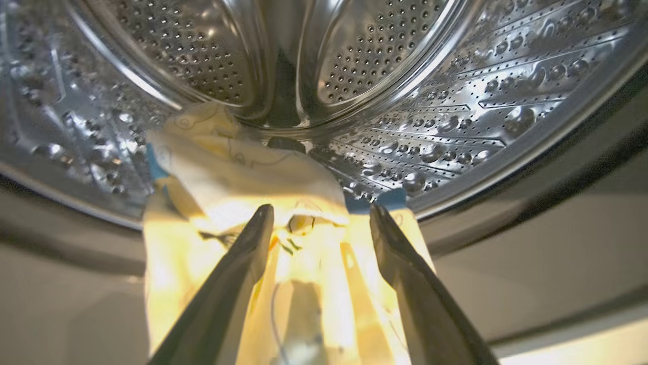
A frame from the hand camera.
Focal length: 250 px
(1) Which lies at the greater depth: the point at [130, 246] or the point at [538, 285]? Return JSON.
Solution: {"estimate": "point at [130, 246]"}
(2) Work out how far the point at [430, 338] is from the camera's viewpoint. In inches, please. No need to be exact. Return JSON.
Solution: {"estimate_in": 2}
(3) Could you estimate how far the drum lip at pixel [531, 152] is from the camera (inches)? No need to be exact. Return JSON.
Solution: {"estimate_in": 5}
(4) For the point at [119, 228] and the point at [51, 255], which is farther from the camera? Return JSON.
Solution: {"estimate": "point at [119, 228]"}
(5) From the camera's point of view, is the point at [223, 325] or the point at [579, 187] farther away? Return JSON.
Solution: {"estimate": "point at [579, 187]"}
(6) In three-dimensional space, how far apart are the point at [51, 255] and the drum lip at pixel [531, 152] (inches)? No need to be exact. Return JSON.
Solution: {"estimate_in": 9}
